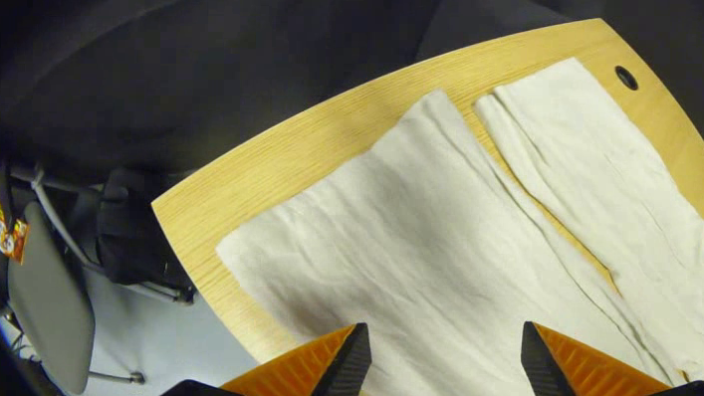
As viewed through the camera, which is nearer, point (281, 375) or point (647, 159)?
point (281, 375)

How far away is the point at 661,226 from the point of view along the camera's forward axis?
0.250 meters

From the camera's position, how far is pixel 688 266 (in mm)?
231

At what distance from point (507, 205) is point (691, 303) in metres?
0.339

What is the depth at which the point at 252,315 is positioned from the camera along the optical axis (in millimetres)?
216

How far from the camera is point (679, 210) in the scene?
0.839ft

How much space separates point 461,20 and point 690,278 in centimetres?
68.2

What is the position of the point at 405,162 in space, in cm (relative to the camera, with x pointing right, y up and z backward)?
(4.4, 3.3, -25.8)

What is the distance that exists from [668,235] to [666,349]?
0.569ft

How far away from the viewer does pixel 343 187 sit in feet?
0.819

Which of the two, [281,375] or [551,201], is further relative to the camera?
[551,201]

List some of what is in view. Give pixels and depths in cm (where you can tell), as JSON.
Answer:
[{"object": "wooden table", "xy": [288, 149], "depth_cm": 26.1}, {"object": "cuffs", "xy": [367, 199], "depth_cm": 24.7}, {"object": "grey chair", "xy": [49, 298]}]

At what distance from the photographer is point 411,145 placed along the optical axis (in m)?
0.263

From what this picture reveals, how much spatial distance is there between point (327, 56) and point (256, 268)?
1.910 feet

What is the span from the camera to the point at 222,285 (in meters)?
0.222

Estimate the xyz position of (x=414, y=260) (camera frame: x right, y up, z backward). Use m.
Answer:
(0.046, -0.054, -0.233)

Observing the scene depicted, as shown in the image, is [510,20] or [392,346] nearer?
[392,346]

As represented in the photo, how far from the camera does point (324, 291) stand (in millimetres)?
221
